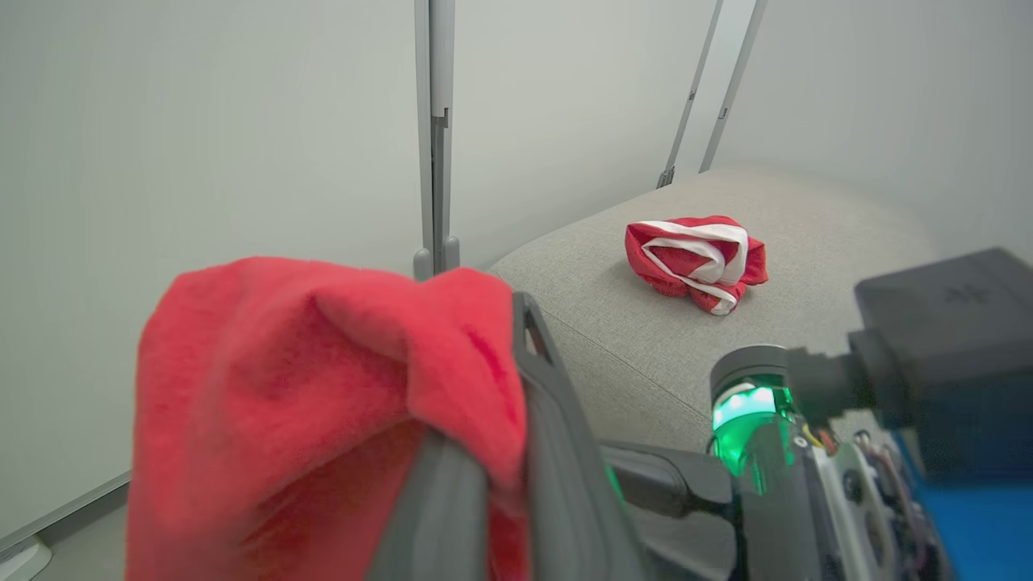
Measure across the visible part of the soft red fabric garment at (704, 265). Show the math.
Actual size ~ 15.5 cm
Opposite edges: (634, 270), (765, 262)
Size in pixels = sqrt((765 - 634)**2 + (270 - 262)**2) = 131 px
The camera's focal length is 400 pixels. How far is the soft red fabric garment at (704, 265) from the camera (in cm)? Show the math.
Depth = focal length * actual size / size in pixels = 400 * 15.5 / 131 = 47.3 cm
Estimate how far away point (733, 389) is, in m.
0.156
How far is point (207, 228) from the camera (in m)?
0.490
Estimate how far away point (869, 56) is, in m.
0.994
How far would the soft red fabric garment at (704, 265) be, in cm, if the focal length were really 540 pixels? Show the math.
Depth = focal length * actual size / size in pixels = 540 * 15.5 / 131 = 63.9 cm
